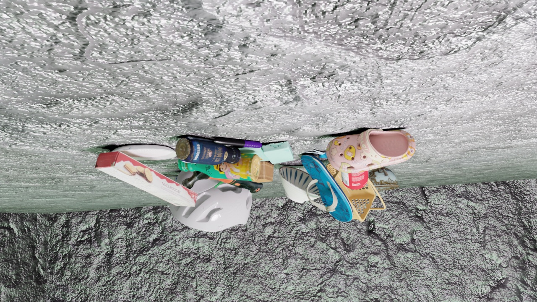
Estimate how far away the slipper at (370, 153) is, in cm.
85.7
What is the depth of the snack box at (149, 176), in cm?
94.7
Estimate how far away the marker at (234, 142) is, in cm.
87.1
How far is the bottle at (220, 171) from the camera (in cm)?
97.0
